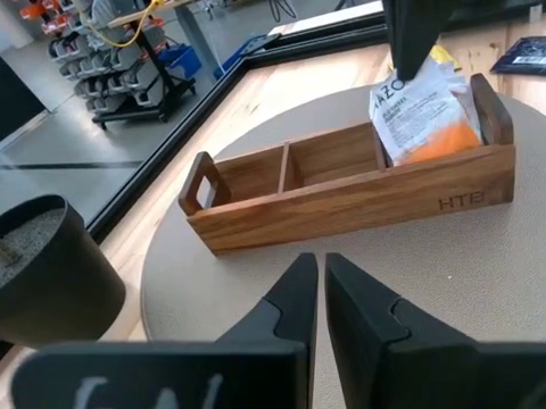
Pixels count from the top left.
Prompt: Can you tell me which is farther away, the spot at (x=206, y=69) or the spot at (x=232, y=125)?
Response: spot at (x=206, y=69)

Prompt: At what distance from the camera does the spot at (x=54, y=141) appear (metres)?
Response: 3.638

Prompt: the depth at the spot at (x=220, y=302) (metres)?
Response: 0.289

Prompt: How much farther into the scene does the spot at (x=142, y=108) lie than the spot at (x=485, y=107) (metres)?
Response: 2.725

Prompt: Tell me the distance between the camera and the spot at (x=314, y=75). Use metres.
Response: 0.523

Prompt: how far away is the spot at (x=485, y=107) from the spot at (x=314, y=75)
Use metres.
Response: 0.317

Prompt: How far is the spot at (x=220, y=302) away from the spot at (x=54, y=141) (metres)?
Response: 4.002

